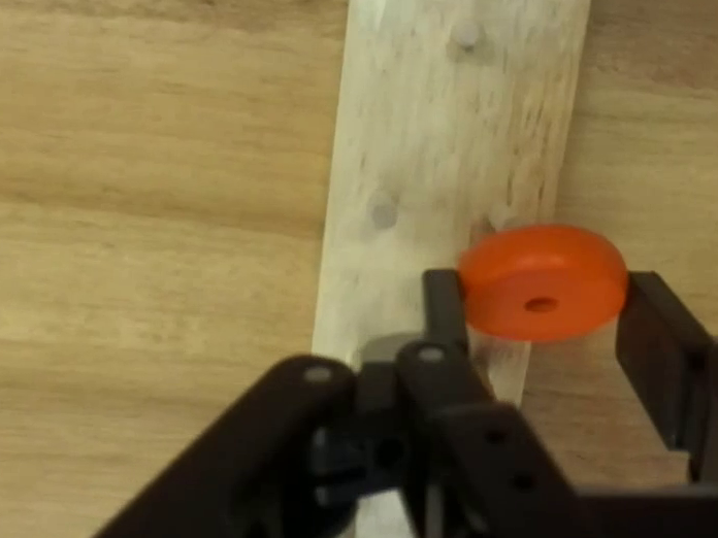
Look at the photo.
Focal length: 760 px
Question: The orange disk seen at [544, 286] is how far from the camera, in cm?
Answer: 15.3 centimeters

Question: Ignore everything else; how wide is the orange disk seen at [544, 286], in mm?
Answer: 33 millimeters

